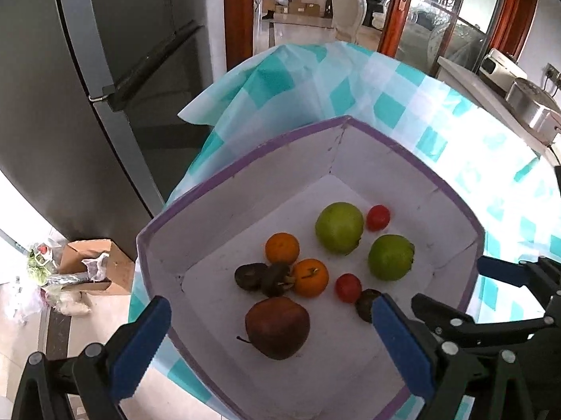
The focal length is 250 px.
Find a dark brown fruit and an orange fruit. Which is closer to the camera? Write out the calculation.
Dark brown fruit: at (276, 323), depth: about 20.9 cm
Orange fruit: at (309, 273), depth: about 25.7 cm
Comparison: 20.9 < 25.7
Closer: dark brown fruit
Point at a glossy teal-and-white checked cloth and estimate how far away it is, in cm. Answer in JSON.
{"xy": [285, 89], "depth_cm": 24.7}
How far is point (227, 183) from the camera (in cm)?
23.8
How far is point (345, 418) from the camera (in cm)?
16.7
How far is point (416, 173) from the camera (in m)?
0.266
